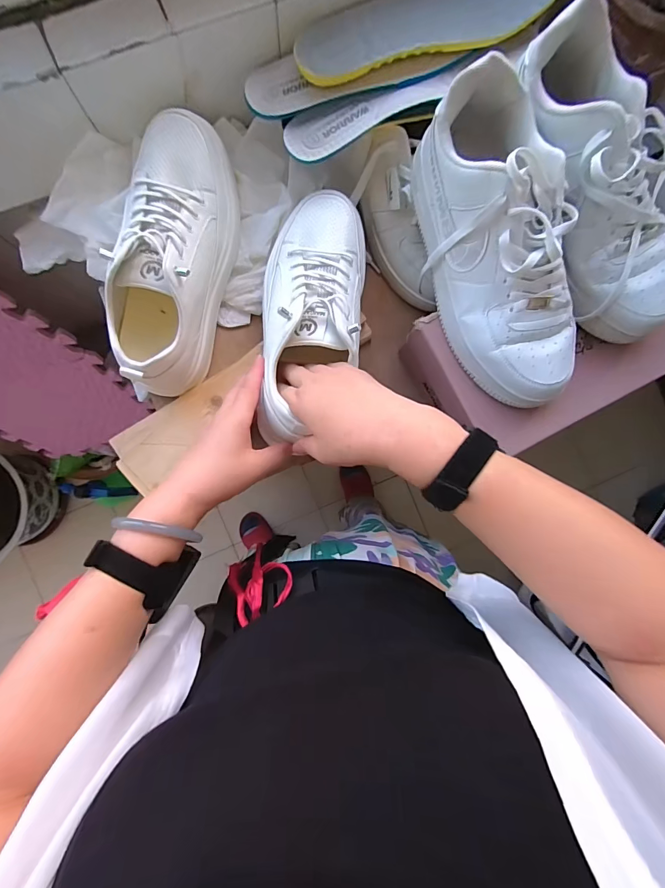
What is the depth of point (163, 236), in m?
0.359
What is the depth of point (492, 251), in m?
0.295
